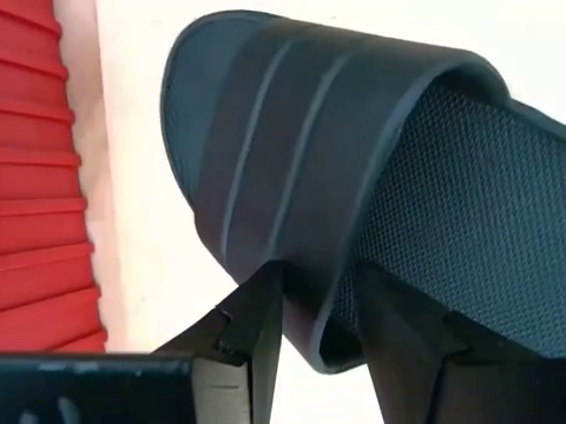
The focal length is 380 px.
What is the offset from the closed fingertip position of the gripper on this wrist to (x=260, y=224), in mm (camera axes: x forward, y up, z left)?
(7, 16, 15)

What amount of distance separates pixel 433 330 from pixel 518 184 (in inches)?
2.39

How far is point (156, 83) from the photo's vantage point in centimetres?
22.7

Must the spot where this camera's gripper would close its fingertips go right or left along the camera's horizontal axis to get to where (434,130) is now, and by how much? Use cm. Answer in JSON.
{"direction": "right", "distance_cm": 3.6}

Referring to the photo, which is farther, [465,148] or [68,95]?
[68,95]

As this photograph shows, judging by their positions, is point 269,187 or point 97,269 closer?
point 269,187

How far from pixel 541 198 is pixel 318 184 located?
6.1 cm

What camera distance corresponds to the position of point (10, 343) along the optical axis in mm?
208

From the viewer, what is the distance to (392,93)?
88 mm

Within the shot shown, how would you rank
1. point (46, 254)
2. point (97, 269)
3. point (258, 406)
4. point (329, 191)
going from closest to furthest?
point (258, 406) < point (329, 191) < point (46, 254) < point (97, 269)

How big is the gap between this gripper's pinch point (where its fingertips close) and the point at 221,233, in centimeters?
3.9

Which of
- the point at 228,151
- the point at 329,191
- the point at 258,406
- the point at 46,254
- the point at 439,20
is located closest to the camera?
the point at 258,406

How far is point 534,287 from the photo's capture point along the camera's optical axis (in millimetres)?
105

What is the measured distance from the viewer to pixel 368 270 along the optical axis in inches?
3.95

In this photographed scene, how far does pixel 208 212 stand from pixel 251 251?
0.027 m

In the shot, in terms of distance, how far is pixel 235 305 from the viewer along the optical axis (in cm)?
7.6

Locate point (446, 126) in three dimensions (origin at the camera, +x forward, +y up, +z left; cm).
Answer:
(11.0, 2.4, -4.7)

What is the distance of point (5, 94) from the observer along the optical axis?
0.745ft

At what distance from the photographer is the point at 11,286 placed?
0.699 ft

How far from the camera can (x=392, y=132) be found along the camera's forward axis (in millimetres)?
87

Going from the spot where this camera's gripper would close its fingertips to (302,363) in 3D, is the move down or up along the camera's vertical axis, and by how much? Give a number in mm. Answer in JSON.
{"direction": "down", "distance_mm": 55}

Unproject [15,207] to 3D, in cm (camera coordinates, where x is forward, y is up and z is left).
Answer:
(22.2, 0.3, 15.9)

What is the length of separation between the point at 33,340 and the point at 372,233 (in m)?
0.215

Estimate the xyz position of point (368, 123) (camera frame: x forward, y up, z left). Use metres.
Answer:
(0.090, 0.021, -0.020)

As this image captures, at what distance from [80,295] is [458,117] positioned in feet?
0.812

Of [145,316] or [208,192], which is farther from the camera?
[145,316]

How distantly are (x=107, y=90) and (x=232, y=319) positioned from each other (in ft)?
0.761
